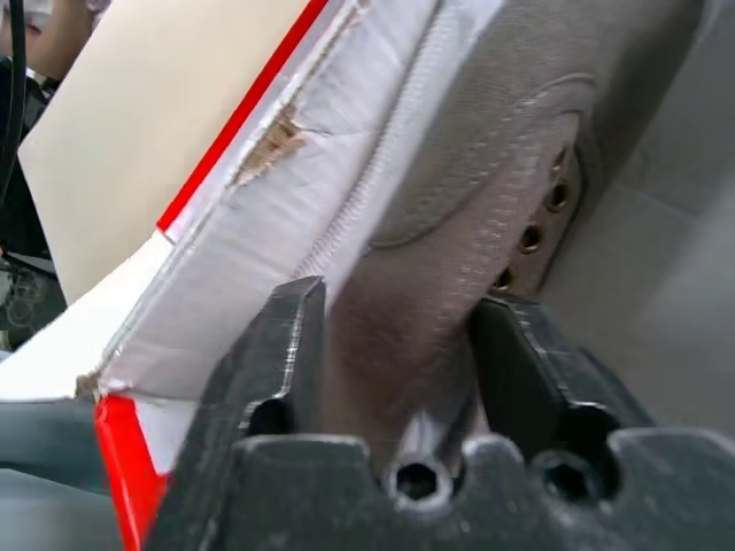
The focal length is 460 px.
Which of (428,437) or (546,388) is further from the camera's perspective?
(428,437)

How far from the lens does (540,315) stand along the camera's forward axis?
0.080 meters

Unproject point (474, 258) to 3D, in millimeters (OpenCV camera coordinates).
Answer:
(22, -3, 90)

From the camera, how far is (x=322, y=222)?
0.312 ft

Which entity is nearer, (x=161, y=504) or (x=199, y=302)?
(x=161, y=504)

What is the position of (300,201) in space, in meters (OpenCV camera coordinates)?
(-0.012, -0.015, 0.091)

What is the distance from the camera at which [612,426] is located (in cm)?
6.0

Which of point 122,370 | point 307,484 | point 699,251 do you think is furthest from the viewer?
point 699,251

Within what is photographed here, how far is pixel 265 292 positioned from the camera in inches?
3.72

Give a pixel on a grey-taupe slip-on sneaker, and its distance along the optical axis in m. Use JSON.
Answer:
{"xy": [495, 195], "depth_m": 0.087}

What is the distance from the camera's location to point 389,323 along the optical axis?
0.096 meters

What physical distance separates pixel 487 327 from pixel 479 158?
1.28 inches

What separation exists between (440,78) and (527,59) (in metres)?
0.016

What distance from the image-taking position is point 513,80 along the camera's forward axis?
8.5cm

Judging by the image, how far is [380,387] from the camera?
0.323 feet

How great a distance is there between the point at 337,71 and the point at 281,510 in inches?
3.21

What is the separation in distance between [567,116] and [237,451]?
3.60 inches

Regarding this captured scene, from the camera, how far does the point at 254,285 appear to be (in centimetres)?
9.2
